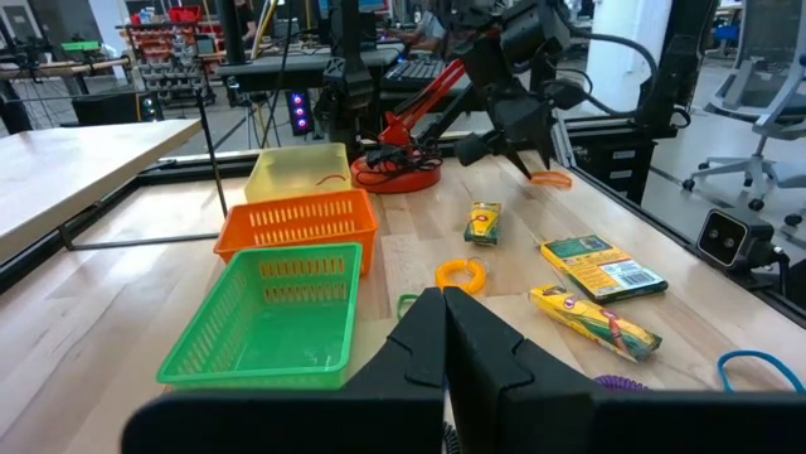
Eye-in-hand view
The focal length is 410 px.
how far is the orange tray @ <323, 218> off the gripper centerline, left or right (mm)?
Answer: Left: 109 mm
If the end effector should aim straight at the yellow crayon box @ <577, 313>, what in-plane move is needed (mm)?
Answer: Right: 122 mm, down: 113 mm
wrist cam says up or down from the gripper's centerline for the green tray @ <267, 336>?
Answer: Down
Which way must you shift to be aligned with the green tray @ <267, 336>: left or right?
Answer: Left
how far do I still have to push forward to be even with the orange tray @ <323, 218>
I need it in mm.
Answer: About 357 mm
Camera distance of the green tray @ <267, 336> (mm)?
Answer: About 345 mm
